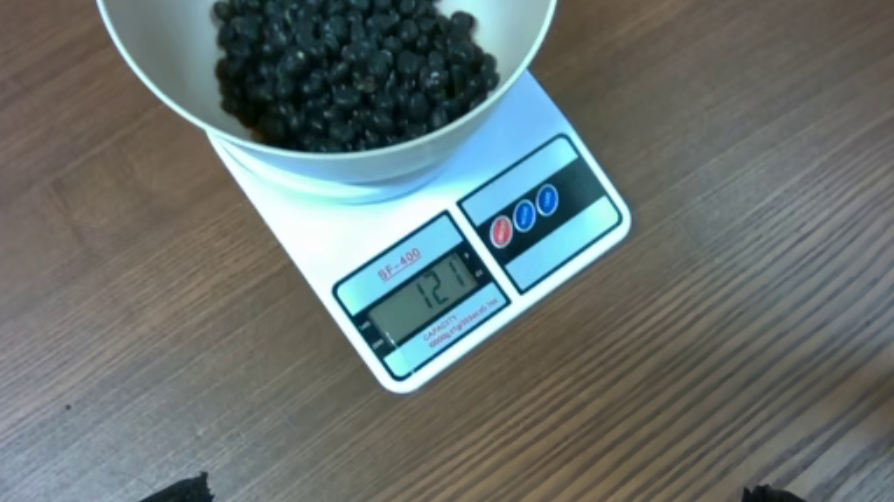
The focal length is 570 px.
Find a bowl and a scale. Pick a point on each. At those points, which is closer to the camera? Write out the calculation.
Bowl: pixel (160, 25), depth ≈ 21.9 cm
Scale: pixel (431, 252), depth ≈ 27.2 cm
Comparison: 21.9 < 27.2
Closer: bowl
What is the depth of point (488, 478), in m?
0.28
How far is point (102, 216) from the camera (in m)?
0.28
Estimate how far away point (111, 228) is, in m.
0.28
